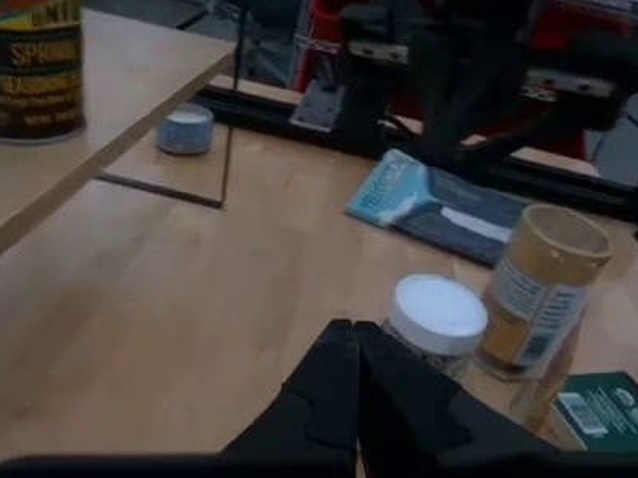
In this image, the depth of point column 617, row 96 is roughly 32 centimetres.
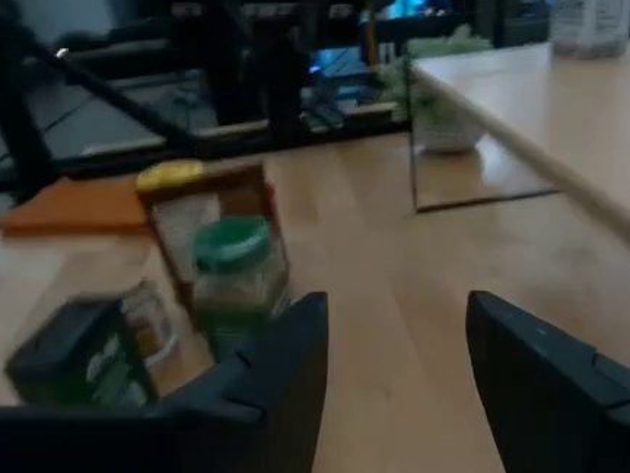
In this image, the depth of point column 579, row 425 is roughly 6 centimetres.
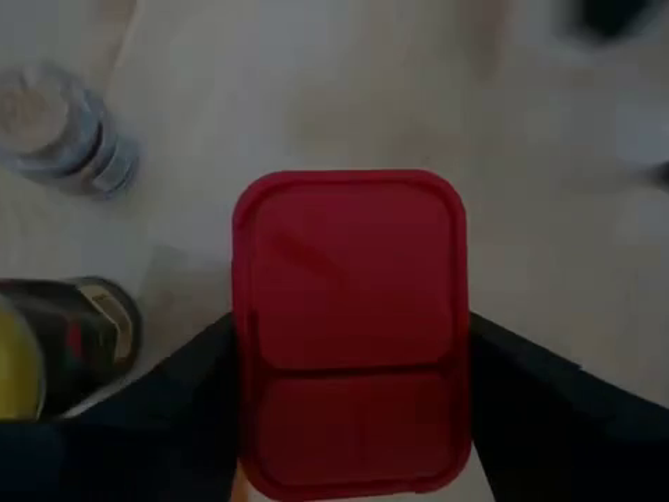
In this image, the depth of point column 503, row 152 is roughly 23 centimetres.
